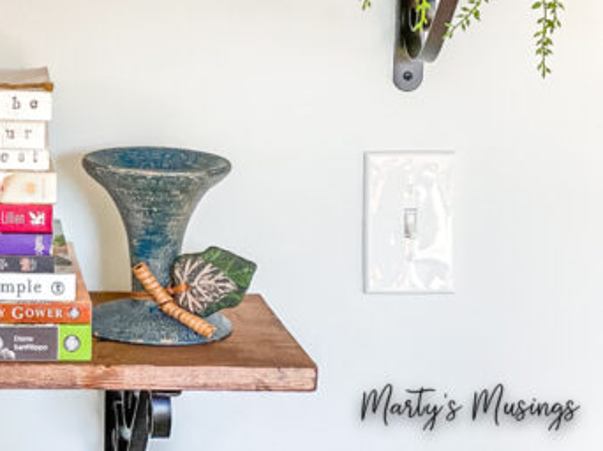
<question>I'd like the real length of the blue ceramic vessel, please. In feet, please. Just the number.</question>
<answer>0.5</answer>
